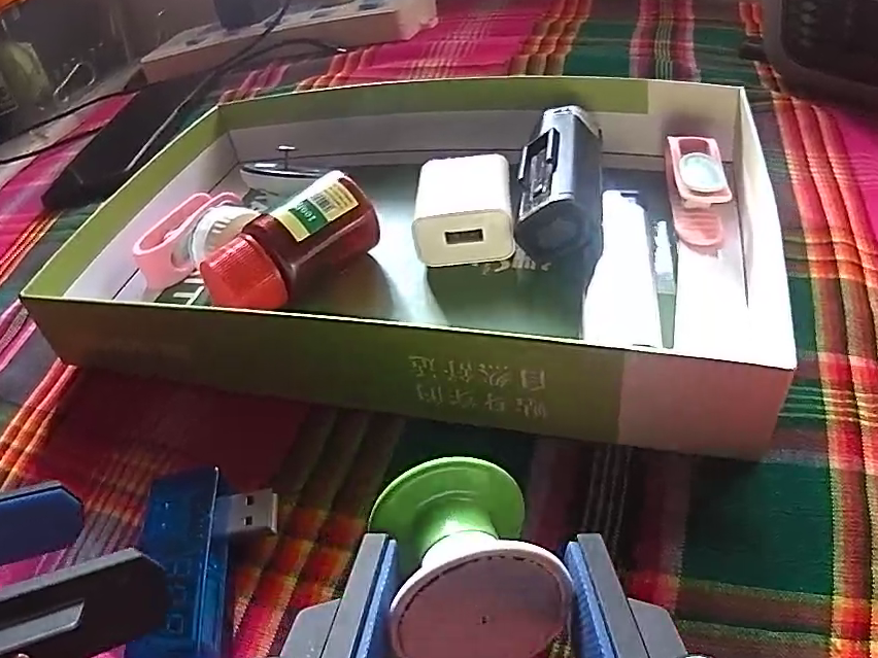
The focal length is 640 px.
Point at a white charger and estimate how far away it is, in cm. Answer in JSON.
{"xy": [466, 206], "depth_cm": 19.8}
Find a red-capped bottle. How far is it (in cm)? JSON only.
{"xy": [323, 230], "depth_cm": 19.3}
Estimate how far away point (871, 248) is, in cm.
19.5
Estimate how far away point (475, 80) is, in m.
0.237
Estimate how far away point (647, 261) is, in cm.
18.6
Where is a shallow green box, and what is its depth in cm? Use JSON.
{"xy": [712, 392], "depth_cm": 13.4}
